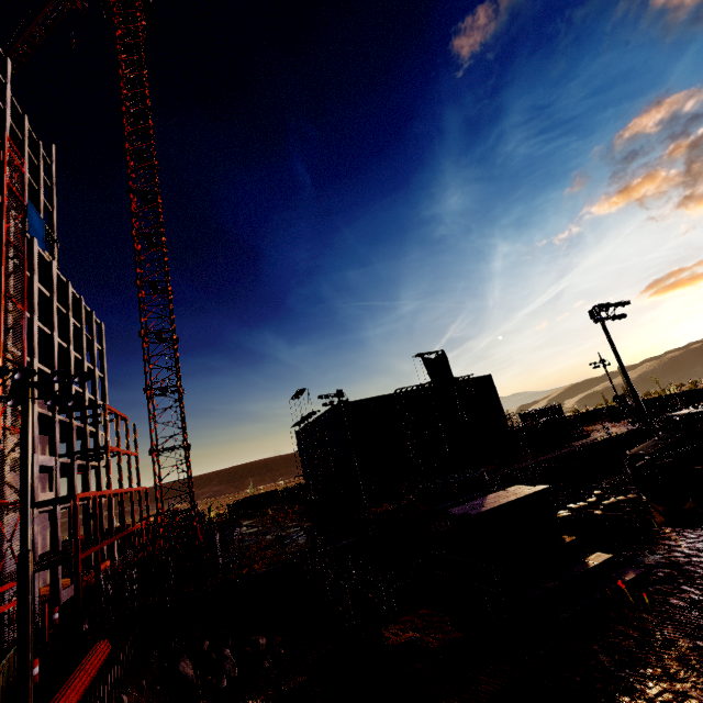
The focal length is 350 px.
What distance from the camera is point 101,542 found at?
30.5 metres

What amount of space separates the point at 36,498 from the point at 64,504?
3.95m

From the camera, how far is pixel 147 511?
45.3 metres

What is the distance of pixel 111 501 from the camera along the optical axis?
3159 centimetres

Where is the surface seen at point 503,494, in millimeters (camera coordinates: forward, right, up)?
(15102, 6536, -6159)

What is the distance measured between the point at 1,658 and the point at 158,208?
33.5m

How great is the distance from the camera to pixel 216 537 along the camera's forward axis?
27438 mm

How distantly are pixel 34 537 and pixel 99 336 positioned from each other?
3113cm

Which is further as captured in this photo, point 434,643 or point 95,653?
point 95,653

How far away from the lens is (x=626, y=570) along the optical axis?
11883mm

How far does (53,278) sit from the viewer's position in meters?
35.7

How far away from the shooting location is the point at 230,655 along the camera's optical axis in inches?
741

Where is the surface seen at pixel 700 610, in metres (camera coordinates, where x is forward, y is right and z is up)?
(9.58, 9.50, -7.05)

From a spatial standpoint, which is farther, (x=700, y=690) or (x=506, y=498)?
(x=506, y=498)

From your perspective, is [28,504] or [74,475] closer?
[28,504]

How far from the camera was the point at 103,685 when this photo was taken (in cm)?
1477

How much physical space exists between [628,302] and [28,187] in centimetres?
6596

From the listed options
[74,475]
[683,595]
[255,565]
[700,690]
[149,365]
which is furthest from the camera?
[74,475]

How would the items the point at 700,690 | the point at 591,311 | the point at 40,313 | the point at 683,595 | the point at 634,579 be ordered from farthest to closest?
the point at 40,313 > the point at 591,311 > the point at 634,579 > the point at 683,595 > the point at 700,690

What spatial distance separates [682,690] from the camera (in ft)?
24.4

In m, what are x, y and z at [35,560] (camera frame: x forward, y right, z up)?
(25.75, -23.13, -15.33)

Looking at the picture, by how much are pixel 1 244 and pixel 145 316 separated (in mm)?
11957

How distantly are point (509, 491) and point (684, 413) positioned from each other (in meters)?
9.57
